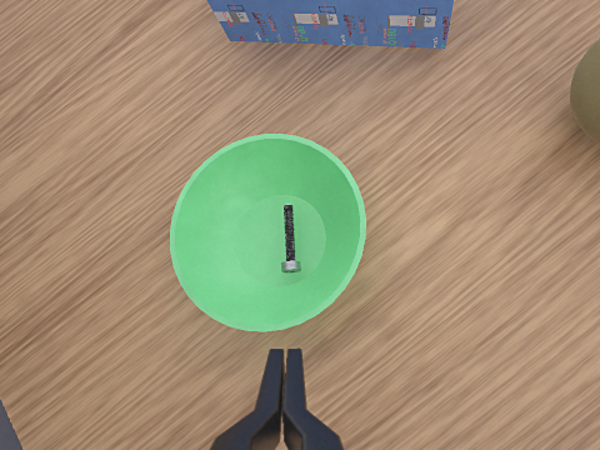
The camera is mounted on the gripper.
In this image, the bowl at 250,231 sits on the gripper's left.
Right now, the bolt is 0.112 m from the gripper tips.
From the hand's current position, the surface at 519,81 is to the right.
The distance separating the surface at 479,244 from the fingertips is 0.147 m.
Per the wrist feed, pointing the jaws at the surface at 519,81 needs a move up.
